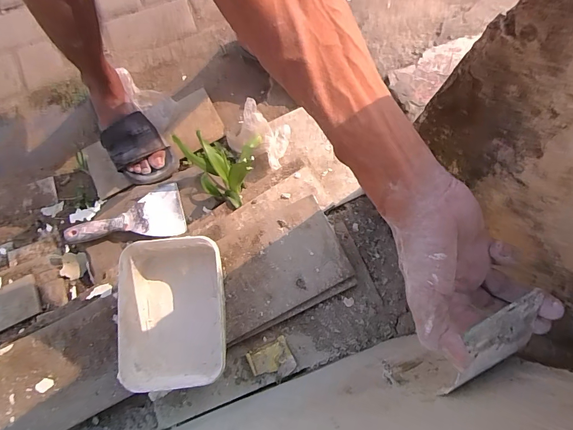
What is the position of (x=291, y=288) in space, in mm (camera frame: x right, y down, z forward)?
(8, 117, 557)

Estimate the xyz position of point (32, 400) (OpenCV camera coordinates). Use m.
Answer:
(-0.384, 0.280, 0.525)

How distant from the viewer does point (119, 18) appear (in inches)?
31.38

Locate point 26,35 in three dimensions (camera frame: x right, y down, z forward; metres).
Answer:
(-0.581, -0.399, 0.774)

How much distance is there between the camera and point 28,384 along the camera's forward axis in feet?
1.74

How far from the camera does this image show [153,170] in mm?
702

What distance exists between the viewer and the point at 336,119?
240 millimetres

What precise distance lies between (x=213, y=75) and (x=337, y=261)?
20.27 inches

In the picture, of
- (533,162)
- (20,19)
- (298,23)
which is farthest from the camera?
(20,19)

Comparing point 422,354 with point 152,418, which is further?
point 152,418

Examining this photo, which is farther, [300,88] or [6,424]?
[6,424]

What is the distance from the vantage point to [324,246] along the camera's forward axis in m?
0.57

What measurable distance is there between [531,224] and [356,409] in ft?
0.76

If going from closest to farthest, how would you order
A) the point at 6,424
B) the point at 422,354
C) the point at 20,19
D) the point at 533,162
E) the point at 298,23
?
the point at 298,23 < the point at 533,162 < the point at 422,354 < the point at 6,424 < the point at 20,19

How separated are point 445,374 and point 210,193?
1.454 ft

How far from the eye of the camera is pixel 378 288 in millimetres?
587

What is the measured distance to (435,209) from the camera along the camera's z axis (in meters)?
0.23

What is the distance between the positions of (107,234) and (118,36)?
47.3 centimetres

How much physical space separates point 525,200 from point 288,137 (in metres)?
0.49

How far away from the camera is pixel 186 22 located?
80.5 centimetres

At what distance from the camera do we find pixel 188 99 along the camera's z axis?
761 mm

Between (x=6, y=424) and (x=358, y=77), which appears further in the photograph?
(x=6, y=424)

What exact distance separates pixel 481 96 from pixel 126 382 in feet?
1.68
